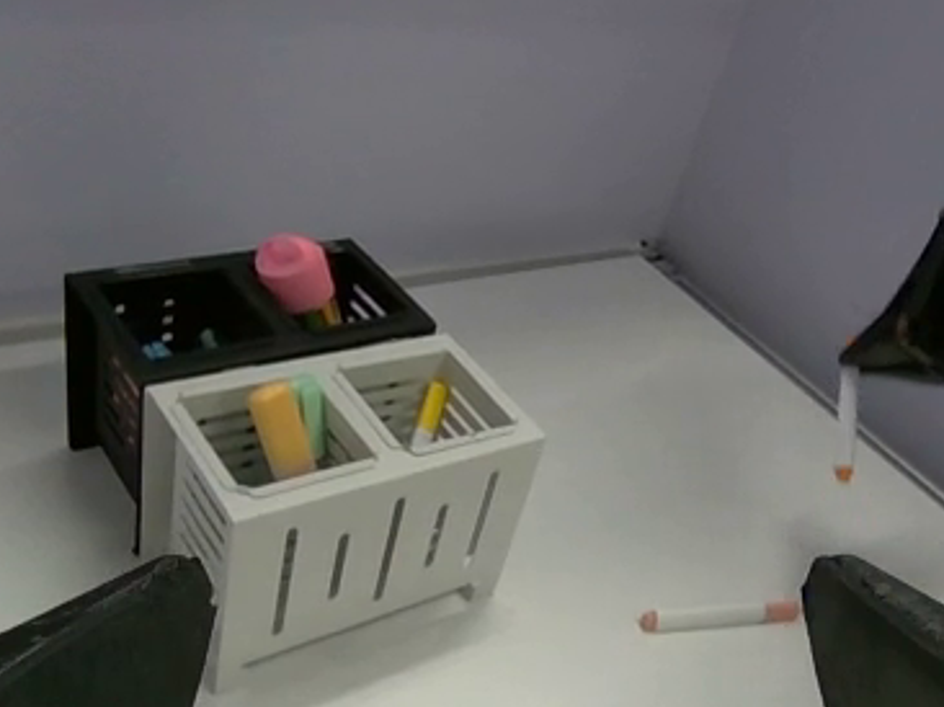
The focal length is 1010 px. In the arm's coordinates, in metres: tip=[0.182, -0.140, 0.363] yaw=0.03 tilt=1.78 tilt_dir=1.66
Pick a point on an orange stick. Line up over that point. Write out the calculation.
Orange stick: pixel (282, 424)
Where the gripper would land: below the image
Offset right in the image: about -0.069 m
Offset up in the image: about 0.309 m
Image right, in the arm's axes = (cos(yaw), sin(yaw)) = (cos(0.03), sin(0.03)) = (1.000, 0.030)
Image up, in the arm's axes = (-sin(yaw), cos(yaw)) = (-0.030, 1.000)
Move = offset right * image right + offset up * image up = -0.069 * (1.000, 0.030) + 0.309 * (-0.030, 1.000) = (-0.078, 0.307) m
Target = tip + move = (0.182, -0.140) + (-0.078, 0.307) = (0.104, 0.167) m
Distance to move = sqrt((-0.078)^2 + 0.307^2) = 0.317 m
Already lined up (within 0.02 m)? 0.317 >= 0.02, so no
